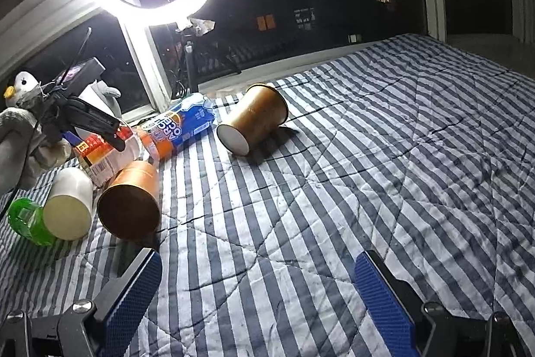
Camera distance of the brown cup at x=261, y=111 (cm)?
Estimated at 34.7 cm.
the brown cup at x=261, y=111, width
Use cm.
My estimate is 6.0 cm.
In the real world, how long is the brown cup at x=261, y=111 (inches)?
About 4.2 in.
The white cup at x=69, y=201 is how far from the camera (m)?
Its depth is about 0.287 m.
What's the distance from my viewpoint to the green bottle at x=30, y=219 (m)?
The depth is 0.284 m.
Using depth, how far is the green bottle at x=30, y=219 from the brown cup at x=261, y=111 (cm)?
approx 37.5 cm
